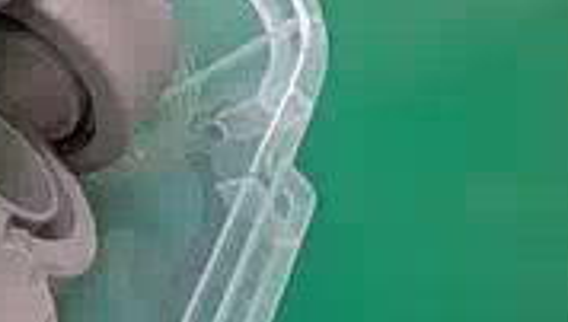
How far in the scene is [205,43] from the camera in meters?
0.278

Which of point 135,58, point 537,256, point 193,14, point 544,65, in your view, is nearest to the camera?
point 135,58

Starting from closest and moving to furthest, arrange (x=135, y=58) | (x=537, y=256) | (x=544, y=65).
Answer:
(x=135, y=58) < (x=537, y=256) < (x=544, y=65)

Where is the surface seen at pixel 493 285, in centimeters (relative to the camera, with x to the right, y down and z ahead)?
(16.7, 10.2, 58.8)

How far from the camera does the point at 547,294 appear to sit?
648mm

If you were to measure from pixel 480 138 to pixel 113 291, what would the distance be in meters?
0.490

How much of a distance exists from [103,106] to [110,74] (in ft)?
0.051

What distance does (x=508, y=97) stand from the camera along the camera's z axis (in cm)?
71.3

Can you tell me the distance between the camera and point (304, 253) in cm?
43.8

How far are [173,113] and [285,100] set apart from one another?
0.070m

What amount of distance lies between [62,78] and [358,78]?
12.90 inches

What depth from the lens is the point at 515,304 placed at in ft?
1.980

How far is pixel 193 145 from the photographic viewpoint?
25.6 cm

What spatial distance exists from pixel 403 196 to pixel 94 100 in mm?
333

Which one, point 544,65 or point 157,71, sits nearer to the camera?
point 157,71

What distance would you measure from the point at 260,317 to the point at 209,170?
56 millimetres

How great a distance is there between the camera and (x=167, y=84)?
0.885ft

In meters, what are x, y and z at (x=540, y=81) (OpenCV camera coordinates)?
(0.265, -0.083, 0.782)

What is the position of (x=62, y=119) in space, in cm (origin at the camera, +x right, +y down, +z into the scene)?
(-8.6, -1.6, 25.8)

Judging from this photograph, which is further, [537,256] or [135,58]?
[537,256]

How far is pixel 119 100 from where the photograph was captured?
0.242 metres

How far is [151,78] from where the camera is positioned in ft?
0.835

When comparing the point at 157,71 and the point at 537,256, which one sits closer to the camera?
the point at 157,71
